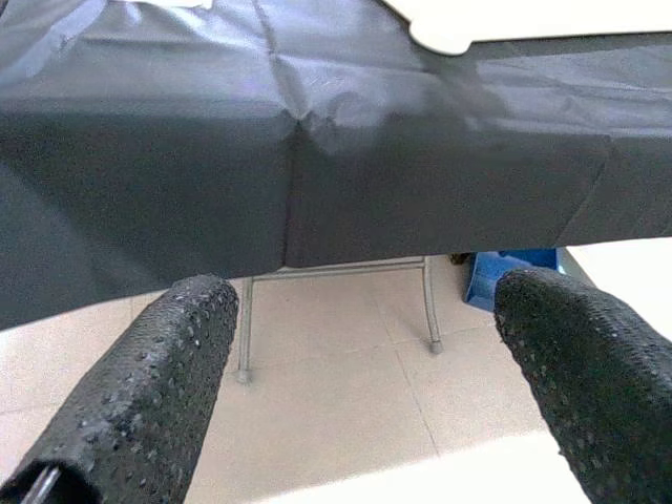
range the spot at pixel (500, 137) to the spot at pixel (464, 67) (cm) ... 7.7
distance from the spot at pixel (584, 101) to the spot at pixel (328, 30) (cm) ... 21.5
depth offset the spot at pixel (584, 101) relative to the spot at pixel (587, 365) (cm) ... 27.5
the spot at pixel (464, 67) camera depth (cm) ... 33.1
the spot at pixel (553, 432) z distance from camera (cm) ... 7.9
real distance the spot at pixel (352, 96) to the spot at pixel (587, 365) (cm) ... 23.0
